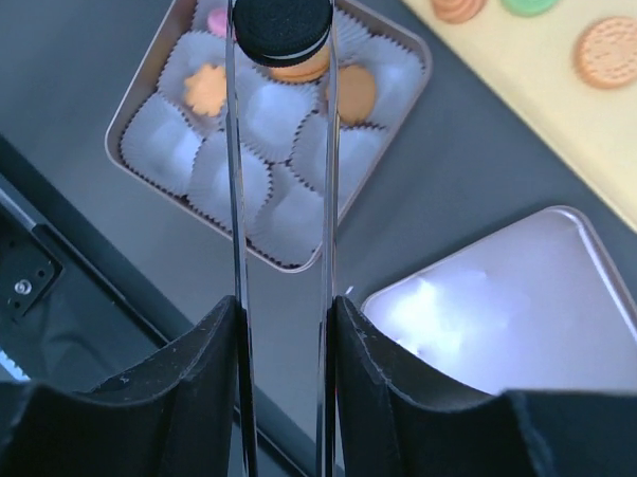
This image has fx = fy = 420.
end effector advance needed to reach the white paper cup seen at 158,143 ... 21.6 centimeters
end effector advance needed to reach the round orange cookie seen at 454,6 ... 25.3 centimeters
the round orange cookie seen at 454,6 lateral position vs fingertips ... right: 12.1 centimeters
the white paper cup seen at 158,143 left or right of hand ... left
